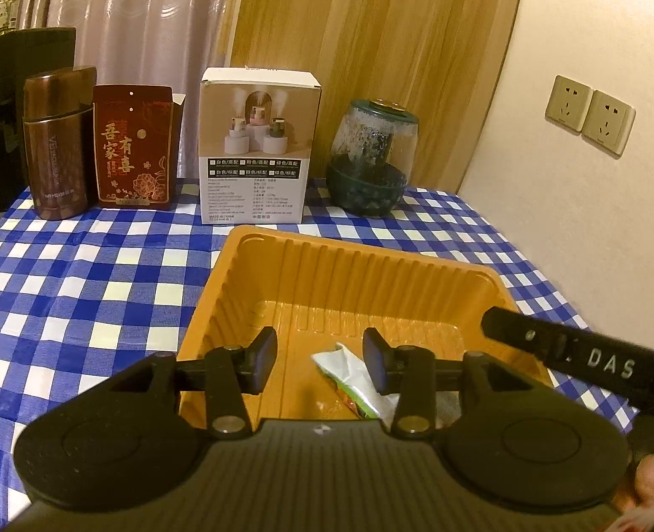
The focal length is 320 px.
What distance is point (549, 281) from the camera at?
Approx. 0.454 meters.
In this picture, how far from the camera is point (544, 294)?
Approx. 0.417 meters.
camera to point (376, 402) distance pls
Approx. 0.205 meters.
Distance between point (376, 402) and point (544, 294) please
Approx. 0.383 meters.
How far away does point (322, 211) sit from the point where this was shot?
Approx. 0.461 meters.
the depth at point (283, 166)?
Approx. 0.361 meters.
